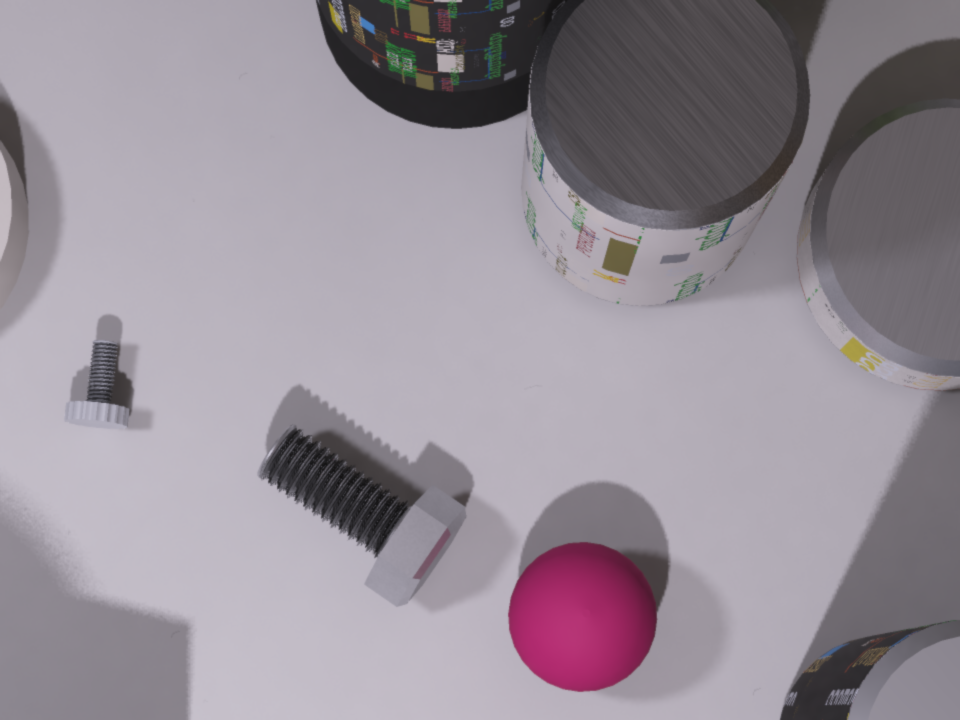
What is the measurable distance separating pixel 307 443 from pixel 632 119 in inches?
5.82

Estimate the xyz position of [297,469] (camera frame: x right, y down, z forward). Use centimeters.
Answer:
(-5.4, 3.2, 60.5)

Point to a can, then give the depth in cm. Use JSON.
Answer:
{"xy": [658, 140], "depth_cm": 53.2}

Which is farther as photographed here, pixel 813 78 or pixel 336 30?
pixel 813 78

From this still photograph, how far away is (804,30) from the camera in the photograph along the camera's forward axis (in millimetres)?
652

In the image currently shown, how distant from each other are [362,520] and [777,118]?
0.172 m

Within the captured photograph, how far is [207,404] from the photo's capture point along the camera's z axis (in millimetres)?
632

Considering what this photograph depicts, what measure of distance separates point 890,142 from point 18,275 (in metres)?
0.271

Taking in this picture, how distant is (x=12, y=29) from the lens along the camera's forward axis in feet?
2.139

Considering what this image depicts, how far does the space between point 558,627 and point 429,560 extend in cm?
4.3

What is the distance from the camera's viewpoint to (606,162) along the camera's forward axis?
20.91 inches

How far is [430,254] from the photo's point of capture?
25.18 inches

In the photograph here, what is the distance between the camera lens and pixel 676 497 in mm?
627

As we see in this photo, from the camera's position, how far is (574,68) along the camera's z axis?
1.757ft

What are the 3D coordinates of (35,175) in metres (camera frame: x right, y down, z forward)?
(-0.140, -0.058, 0.644)

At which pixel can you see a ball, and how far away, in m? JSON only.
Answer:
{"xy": [582, 617], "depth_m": 0.577}

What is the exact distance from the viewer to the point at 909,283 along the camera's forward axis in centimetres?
60.2

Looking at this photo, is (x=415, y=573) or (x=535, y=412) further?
(x=535, y=412)
